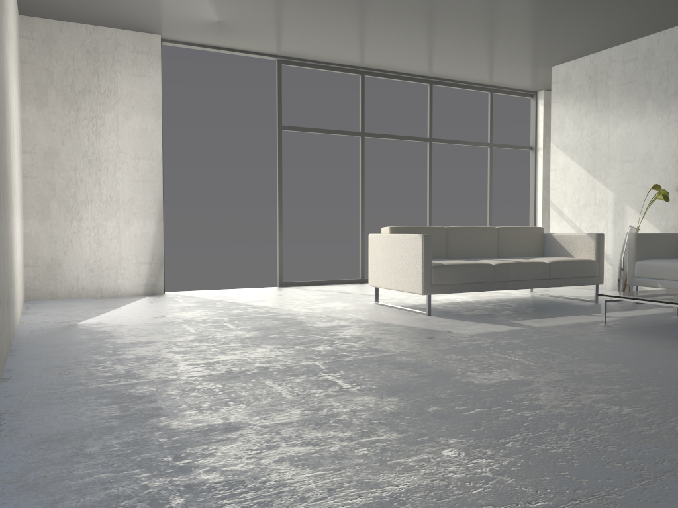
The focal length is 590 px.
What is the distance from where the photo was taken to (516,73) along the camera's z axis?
700cm

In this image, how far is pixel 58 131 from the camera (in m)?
5.27

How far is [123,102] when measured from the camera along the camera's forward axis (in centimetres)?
551

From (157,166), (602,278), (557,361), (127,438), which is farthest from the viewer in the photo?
(157,166)

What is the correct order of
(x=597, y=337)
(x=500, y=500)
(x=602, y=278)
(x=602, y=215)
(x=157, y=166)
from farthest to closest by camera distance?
(x=602, y=215) → (x=157, y=166) → (x=602, y=278) → (x=597, y=337) → (x=500, y=500)

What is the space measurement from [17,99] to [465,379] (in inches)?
159

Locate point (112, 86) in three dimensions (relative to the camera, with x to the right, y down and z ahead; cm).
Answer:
(-211, -156, 546)

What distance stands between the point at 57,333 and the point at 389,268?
239 cm

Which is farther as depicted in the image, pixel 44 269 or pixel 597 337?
pixel 44 269

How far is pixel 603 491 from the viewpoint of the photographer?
1.38m

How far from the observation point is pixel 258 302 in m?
5.06

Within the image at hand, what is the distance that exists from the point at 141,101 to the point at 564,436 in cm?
501

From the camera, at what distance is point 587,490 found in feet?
4.54

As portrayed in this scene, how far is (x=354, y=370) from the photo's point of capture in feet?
8.46

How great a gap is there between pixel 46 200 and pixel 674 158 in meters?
5.75

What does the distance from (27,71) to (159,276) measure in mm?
2145

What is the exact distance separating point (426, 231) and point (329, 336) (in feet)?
5.99

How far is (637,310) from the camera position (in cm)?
452

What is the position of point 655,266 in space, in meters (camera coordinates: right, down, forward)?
(2.55, 0.10, 4.73)

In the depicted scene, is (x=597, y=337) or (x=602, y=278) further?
(x=602, y=278)

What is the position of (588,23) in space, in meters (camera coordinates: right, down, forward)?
(2.26, -2.10, 5.33)

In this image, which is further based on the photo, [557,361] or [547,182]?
[547,182]

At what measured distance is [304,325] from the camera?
3.84m
